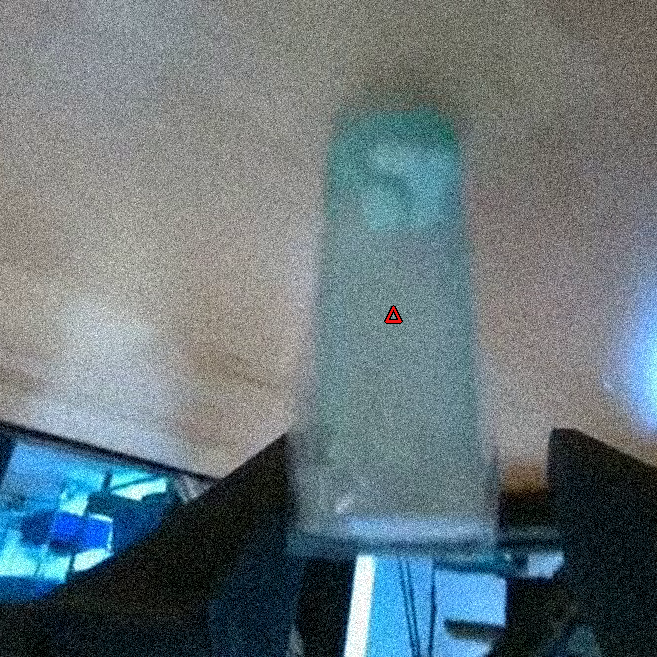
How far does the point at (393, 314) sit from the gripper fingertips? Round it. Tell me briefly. The point at (393, 314) lies roughly 3cm from the fingertips.
